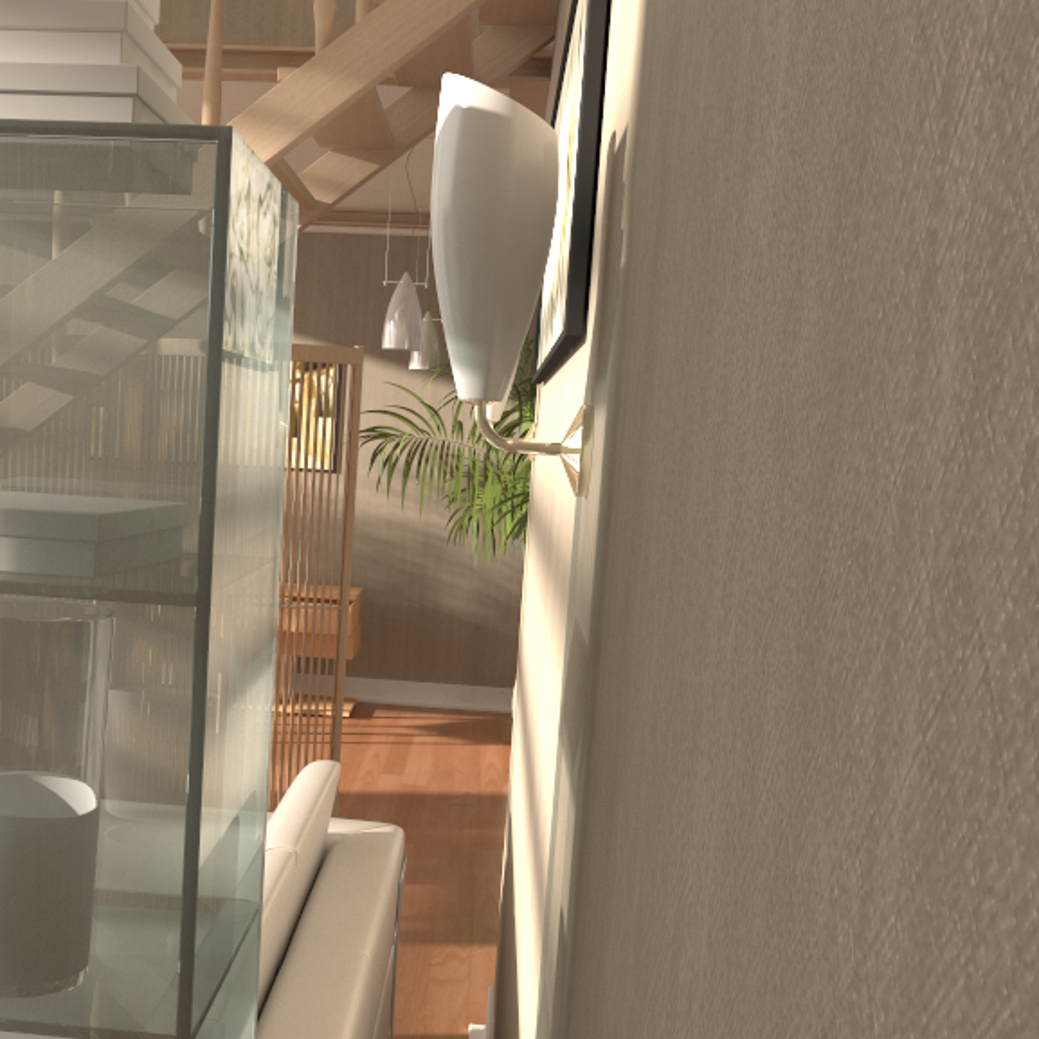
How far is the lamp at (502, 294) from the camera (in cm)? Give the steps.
Edge pixels: (484, 83), (515, 454)
Real size: about 32.3 cm
Size in the image = sqrt((515 - 484)^2 + (454 - 83)^2) = 372 px
Focal length: about 1600 px
Depth = focal length * real size / size in the image = 1600 * 32.3 / 372 = 138.9 cm
